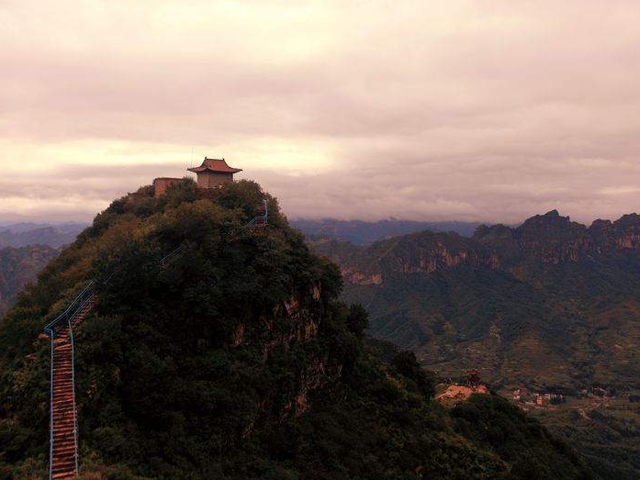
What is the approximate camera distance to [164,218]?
1780 inches

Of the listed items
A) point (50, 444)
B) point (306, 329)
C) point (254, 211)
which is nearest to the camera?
point (50, 444)

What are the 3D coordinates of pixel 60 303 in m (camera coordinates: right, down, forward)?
(-19.47, 4.72, 33.04)

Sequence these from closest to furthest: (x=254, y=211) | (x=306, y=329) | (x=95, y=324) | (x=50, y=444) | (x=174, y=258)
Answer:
(x=50, y=444) → (x=95, y=324) → (x=174, y=258) → (x=306, y=329) → (x=254, y=211)

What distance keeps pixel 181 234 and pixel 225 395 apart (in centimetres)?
1614

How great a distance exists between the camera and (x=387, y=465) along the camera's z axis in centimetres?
3871

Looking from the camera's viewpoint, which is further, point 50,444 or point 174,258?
point 174,258

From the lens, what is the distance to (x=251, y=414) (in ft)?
105

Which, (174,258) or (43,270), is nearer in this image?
(174,258)

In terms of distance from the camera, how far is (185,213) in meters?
42.2

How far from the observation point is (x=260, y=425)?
34560mm

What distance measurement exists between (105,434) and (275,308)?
16148 mm

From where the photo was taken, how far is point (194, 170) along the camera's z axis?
64642mm

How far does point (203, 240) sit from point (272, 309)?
875 cm

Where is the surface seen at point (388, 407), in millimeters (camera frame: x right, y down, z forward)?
(7217, 17490, 46212)

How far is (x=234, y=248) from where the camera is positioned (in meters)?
39.8

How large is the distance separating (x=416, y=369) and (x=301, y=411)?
24.8 m

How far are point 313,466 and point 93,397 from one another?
17326 millimetres

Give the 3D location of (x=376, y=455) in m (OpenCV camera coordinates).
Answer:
(5.03, 19.06, 39.23)

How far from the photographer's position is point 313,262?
147 feet

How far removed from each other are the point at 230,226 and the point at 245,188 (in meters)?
12.7

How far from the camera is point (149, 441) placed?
2679 centimetres

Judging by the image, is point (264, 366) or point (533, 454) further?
point (533, 454)
